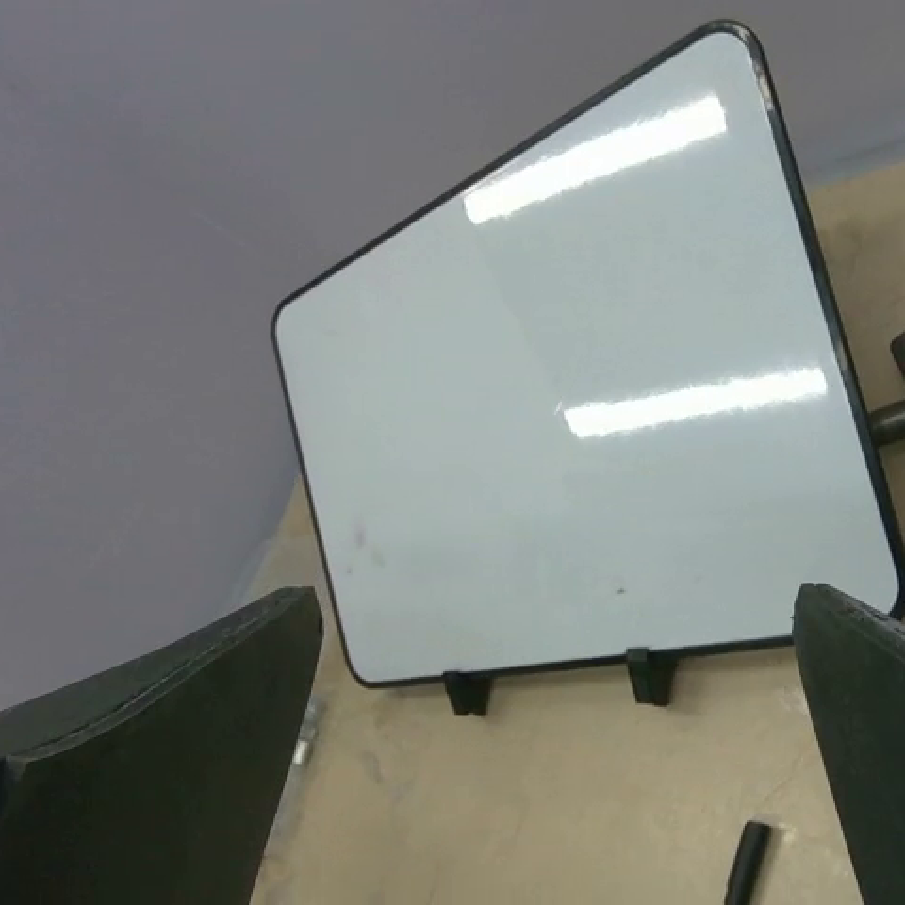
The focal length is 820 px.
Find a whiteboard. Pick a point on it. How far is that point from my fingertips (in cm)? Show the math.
Where the fingertips would meet: pixel (551, 609), depth ≈ 14.8 cm
Whiteboard: pixel (594, 476), depth ≈ 45.7 cm
Ahead = object depth − fingertip depth = 45.7 − 14.8 = 30.9 cm
Right of the fingertips ≈ 2.0 cm
Down from the fingertips ≈ -1.9 cm
Total distance = √(ahead² + right² + down²) = √(30.9² + 2.0² + (-1.9)²) = 31.0 cm
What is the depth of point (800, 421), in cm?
38.1
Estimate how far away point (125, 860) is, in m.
0.079
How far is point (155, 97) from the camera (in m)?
0.728
